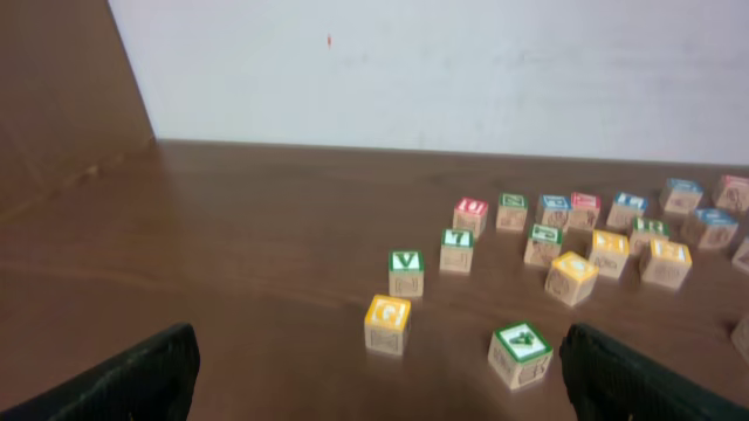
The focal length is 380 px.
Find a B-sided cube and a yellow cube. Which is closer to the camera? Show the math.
B-sided cube: pixel (521, 352), depth ≈ 25.8 cm
Yellow cube: pixel (610, 247), depth ≈ 35.0 cm
Compare the depths: 25.8 < 35.0
Closer: B-sided cube
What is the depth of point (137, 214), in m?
0.48
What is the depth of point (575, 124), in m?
0.56
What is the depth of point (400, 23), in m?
0.54
